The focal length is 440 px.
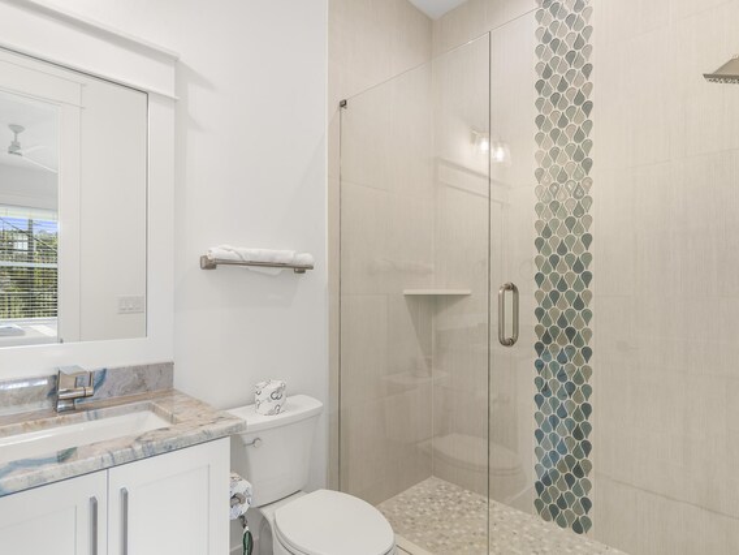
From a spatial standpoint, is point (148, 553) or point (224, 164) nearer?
point (148, 553)

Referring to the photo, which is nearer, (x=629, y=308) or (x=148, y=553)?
(x=148, y=553)

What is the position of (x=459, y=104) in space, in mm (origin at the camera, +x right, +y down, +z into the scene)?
(394, -752, 1932)

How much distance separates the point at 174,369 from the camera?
1.60 meters

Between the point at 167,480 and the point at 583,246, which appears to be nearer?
the point at 167,480

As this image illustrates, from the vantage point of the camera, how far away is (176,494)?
43.9 inches

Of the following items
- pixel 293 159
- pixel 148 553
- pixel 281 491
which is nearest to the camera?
pixel 148 553

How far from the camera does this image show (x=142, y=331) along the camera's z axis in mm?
1521

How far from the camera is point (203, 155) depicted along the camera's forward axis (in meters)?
1.69

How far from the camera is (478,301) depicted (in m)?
1.90

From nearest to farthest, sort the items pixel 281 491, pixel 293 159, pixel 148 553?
pixel 148 553, pixel 281 491, pixel 293 159

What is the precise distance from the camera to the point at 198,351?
1673 millimetres

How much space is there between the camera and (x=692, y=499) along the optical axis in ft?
5.38

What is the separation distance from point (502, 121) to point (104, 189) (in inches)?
59.7

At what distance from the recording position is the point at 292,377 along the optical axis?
1.99 meters

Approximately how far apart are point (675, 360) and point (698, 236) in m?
0.46

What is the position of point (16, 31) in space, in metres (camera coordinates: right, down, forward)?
(-1.04, -0.72, 1.29)

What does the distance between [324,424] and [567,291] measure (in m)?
1.27

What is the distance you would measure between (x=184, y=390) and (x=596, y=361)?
1.62 metres

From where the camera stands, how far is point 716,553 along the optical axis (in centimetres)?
162

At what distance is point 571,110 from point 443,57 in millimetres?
602

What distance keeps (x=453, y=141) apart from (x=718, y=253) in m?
1.06

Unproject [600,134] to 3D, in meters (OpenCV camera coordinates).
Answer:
(0.95, -0.59, 1.83)
